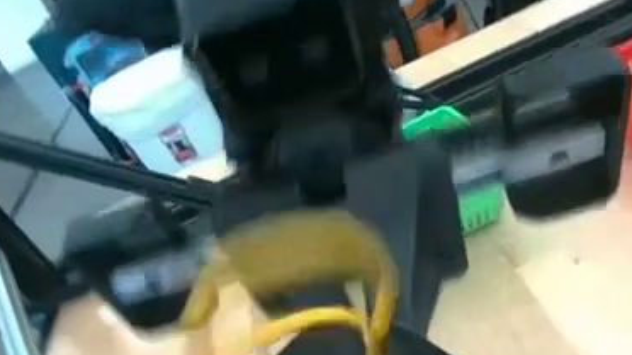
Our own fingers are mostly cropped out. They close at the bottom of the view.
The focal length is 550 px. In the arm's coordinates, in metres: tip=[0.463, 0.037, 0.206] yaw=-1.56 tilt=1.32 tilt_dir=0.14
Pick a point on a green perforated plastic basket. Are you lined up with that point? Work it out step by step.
Green perforated plastic basket: pixel (474, 216)
Going straight down, the gripper lands: below the image
Gap right in the image ≈ 0.032 m
Gap up in the image ≈ 0.268 m
Image right, in the arm's axes = (cos(yaw), sin(yaw)) = (cos(-1.56), sin(-1.56)) = (0.011, -1.000)
Image up, in the arm's axes = (-sin(yaw), cos(yaw)) = (1.000, 0.011)
Move = gap right * image right + gap up * image up = 0.032 * (0.011, -1.000) + 0.268 * (1.000, 0.011) = (0.268, -0.029) m
Goal = tip + move = (0.463, 0.037) + (0.268, -0.029) = (0.731, 0.008) m
Length of the move = sqrt(0.268^2 + (-0.029)^2) = 0.270 m
Lined up (within 0.02 m)? 0.270 >= 0.02, so no
